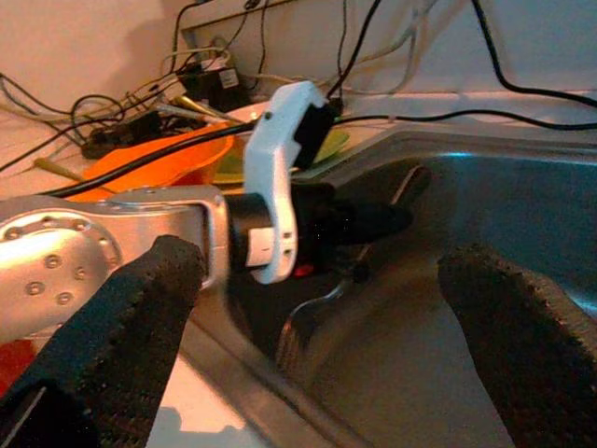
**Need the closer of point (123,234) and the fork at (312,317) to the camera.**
Point (123,234) is nearer the lens.

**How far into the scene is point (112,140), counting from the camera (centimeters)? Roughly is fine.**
Looks like 71 cm.

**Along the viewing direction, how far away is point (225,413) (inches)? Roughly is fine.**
The camera is 7 in from point (225,413).

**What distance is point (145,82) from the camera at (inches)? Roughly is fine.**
About 35 in.

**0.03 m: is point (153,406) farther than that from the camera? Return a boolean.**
true

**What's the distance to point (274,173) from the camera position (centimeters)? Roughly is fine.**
21 cm from the camera.

